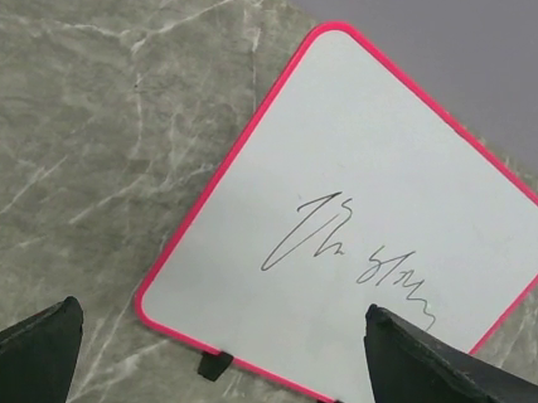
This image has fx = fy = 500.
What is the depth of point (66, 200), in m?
0.413
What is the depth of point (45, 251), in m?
0.399
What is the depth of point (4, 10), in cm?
40.4
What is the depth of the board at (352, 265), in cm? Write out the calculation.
True span ≈ 27.8 cm
Edges: (275, 380), (452, 118)
Span in the image = √((452 - 275)² + (380 - 118)²) = 316 px
Depth = focal length · true span / span in the image = 500 · 27.8 / 316 = 44.0 cm
